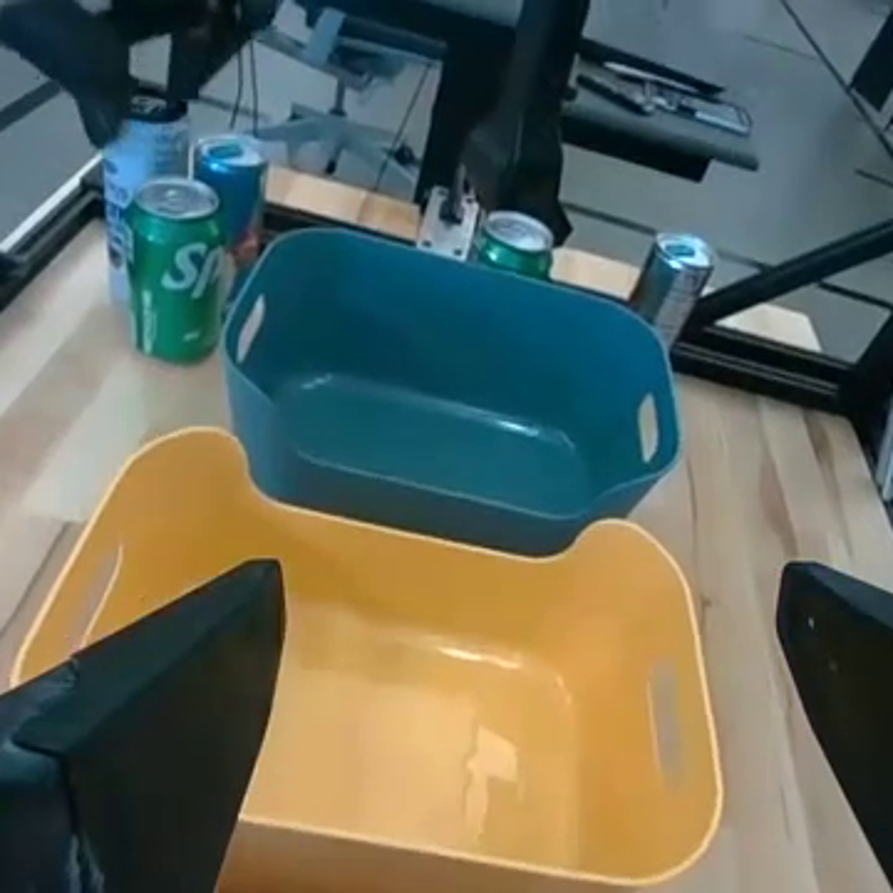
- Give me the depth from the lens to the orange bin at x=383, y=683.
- 44.4 centimetres.
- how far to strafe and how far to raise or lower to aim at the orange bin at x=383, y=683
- 5.6 centimetres to the left and 21.6 centimetres down.
